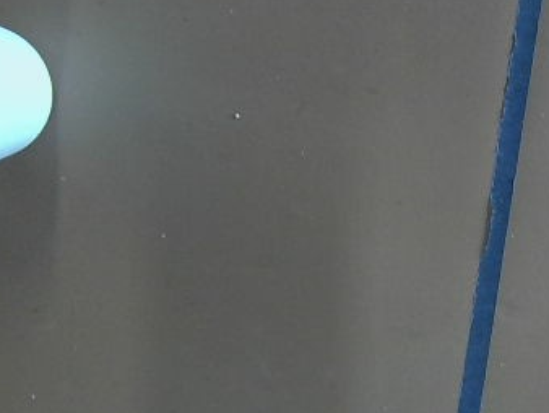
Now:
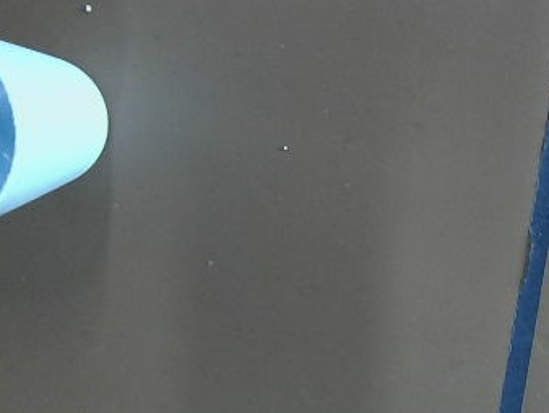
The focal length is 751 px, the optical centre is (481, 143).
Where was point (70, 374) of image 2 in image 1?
[21, 352]
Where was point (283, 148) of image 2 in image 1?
[234, 116]
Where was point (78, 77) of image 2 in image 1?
[19, 44]
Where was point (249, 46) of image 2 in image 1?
[197, 11]
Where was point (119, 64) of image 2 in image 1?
[62, 31]
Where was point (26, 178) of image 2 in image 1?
out of view
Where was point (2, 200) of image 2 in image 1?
out of view
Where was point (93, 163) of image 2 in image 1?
[38, 134]
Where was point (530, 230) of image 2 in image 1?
[490, 196]
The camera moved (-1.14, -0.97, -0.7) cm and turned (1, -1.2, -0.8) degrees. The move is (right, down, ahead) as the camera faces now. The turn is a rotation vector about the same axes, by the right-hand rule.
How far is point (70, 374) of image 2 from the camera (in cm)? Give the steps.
Same point in image 1: (21, 352)
Lens distortion: small
Without the rotation = (21, 352) rotated by (-1, 1.2, 0.8) degrees = (37, 357)
Shift in x = 37 − 70 = -33 px
Pixels from centre = 37 − 481 = -444 px
Depth = (focal length × move right − pixels from centre × move ahead) / shift = (751 × (-1.14) − (-444) × (-0.7)) / (-33) = (-856.14 − 310.8) / (-33) = -1166.94 / (-33) = 35.4 cm
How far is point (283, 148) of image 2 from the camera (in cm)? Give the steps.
Same point in image 1: (234, 116)
Lens distortion: small
Without the rotation = (234, 116) rotated by (-1, 1.2, 0.8) degrees = (252, 126)
Shift in x = 252 − 283 = -31 px
Pixels from centre = 252 − 481 = -229 px
Depth = (focal length × move right − pixels from centre × move ahead) / shift = (751 × (-1.14) − (-229) × (-0.7)) / (-31) = (-856.14 − 160.3) / (-31) = -1016.44 / (-31) = 32.8 cm
